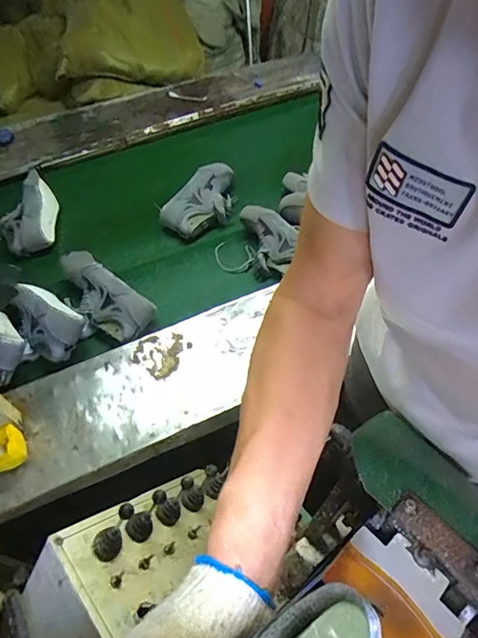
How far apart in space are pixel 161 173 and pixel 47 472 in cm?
91.4

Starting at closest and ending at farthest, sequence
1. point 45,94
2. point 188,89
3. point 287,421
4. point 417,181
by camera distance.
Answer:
point 417,181, point 287,421, point 188,89, point 45,94

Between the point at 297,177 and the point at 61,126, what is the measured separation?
74.0 centimetres

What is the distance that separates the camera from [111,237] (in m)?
1.202

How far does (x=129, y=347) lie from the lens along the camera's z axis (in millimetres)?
897

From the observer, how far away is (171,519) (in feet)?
2.287

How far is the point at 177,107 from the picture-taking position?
138.4cm

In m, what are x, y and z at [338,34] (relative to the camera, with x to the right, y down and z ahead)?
(0.060, -0.172, 0.263)

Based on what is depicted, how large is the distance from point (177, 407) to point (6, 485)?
32.1 centimetres

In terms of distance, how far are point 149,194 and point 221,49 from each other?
1267 millimetres

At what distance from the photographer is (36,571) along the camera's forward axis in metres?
0.608

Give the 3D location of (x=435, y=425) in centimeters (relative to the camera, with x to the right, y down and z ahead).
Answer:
(22.6, 12.2, 49.8)

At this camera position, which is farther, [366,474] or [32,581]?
[32,581]

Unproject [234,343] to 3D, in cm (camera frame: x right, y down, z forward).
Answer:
(-1.0, 5.1, 90.1)

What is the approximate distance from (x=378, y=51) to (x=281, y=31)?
252.4 cm

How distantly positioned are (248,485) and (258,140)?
127.8cm

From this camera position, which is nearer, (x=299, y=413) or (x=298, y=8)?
(x=299, y=413)

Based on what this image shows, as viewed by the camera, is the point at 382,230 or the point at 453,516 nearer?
the point at 382,230

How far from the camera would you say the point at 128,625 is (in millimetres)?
550

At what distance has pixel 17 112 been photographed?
2035 millimetres

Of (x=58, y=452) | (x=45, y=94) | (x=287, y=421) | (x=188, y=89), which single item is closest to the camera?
(x=287, y=421)

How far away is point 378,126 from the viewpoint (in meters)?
0.262

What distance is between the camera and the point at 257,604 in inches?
11.83
